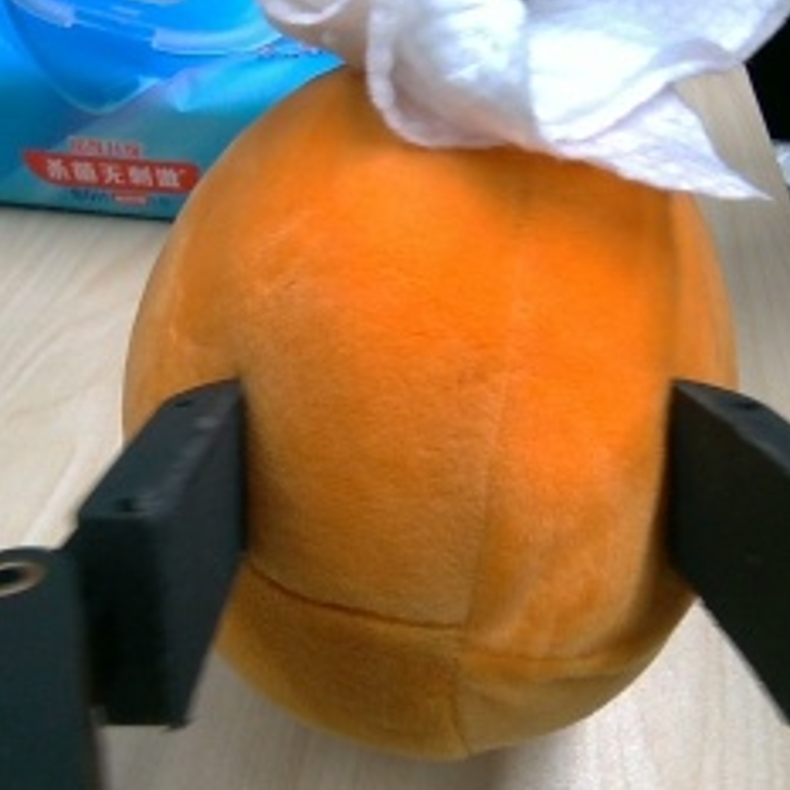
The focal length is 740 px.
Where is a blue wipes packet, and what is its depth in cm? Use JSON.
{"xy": [38, 89], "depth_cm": 23.9}
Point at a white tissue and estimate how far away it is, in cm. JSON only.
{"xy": [578, 79], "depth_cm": 9.1}
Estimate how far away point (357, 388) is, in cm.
8.4
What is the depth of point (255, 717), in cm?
16.0
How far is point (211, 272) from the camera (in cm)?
9.6
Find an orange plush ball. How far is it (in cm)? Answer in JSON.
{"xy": [456, 306], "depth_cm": 8.4}
